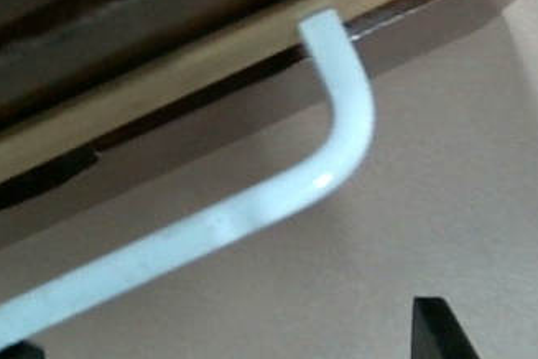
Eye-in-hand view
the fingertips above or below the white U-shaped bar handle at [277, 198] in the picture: below
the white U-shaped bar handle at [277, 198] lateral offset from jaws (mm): right: 13
